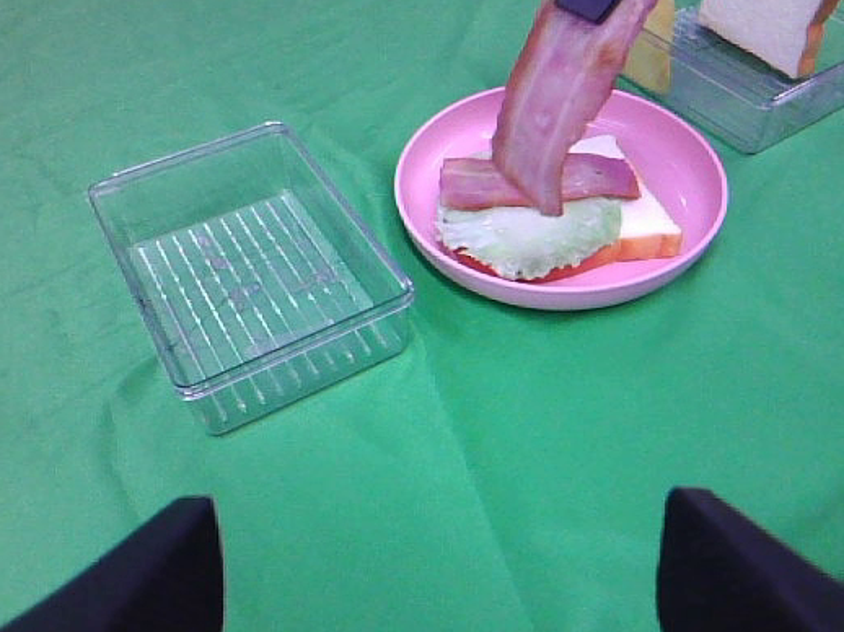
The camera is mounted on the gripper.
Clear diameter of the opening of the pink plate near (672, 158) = 20.0 cm
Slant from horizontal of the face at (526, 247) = 7°
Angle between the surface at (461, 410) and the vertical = 90°
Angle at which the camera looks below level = 48°
